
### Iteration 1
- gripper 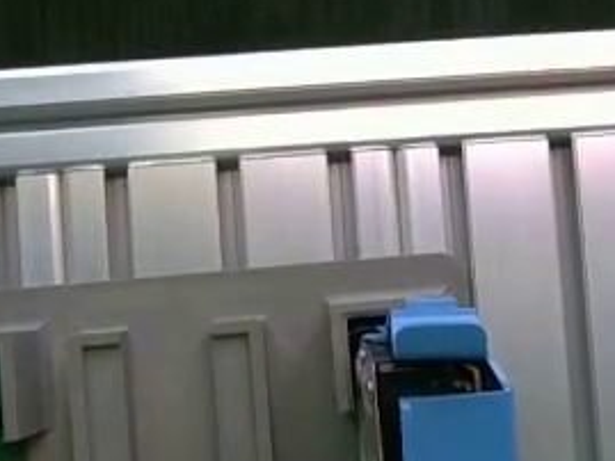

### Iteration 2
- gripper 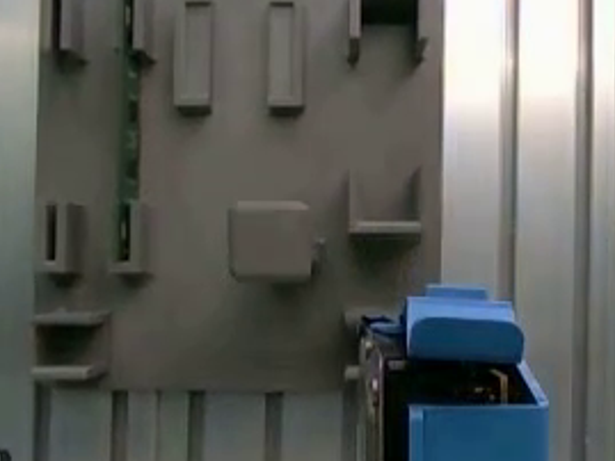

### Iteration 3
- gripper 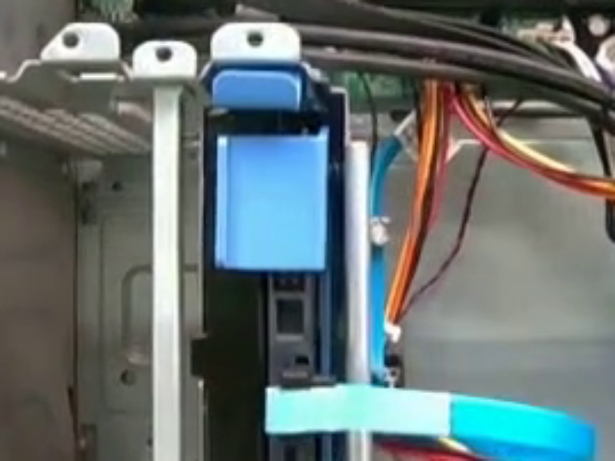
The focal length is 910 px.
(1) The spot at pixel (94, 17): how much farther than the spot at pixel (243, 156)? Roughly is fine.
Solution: 14 cm
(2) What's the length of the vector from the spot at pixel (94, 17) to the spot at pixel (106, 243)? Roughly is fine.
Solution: 8 cm
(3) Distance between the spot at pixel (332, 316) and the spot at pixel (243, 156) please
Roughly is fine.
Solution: 4 cm
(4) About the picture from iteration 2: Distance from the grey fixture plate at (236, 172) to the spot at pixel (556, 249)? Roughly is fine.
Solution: 17 cm
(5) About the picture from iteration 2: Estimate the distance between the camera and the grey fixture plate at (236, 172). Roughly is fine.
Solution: 47 cm
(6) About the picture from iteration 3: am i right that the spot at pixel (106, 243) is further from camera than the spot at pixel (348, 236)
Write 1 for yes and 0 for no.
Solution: 1
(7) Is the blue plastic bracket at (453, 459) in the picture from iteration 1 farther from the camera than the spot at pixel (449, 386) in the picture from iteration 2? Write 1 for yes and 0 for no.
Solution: 1
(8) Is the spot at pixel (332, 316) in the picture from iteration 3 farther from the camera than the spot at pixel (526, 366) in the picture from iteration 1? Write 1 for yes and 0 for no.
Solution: 0
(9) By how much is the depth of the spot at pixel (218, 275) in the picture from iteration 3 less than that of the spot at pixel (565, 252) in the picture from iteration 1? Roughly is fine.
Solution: 14 cm
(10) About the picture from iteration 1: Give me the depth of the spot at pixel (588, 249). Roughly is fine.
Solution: 32 cm
